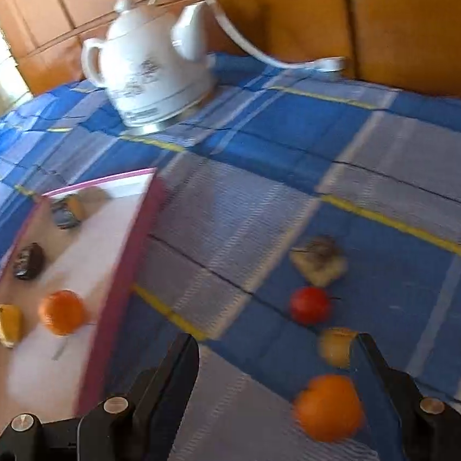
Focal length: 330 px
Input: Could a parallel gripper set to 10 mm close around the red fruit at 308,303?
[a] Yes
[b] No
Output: b
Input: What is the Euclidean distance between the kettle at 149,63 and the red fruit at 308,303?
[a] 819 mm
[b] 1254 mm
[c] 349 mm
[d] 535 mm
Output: c
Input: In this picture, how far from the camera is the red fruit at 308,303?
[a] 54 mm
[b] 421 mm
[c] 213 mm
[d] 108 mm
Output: c
